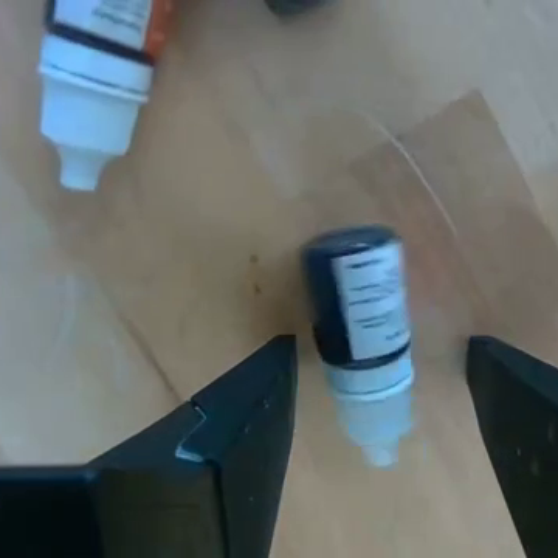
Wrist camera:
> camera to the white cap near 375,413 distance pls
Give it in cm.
10.0 cm.
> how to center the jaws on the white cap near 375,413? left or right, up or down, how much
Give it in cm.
Left by 0.5 cm, down by 0.4 cm.
